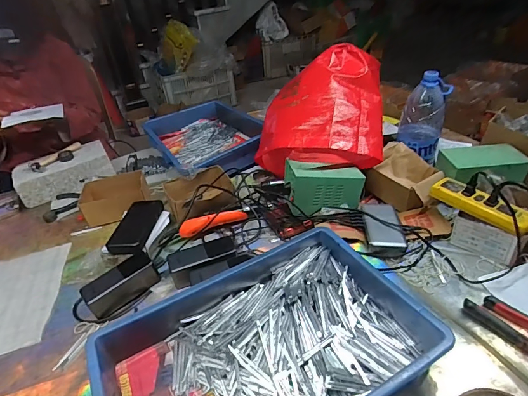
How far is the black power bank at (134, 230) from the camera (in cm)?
77.1
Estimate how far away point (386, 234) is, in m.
0.728
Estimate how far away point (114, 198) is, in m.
0.869
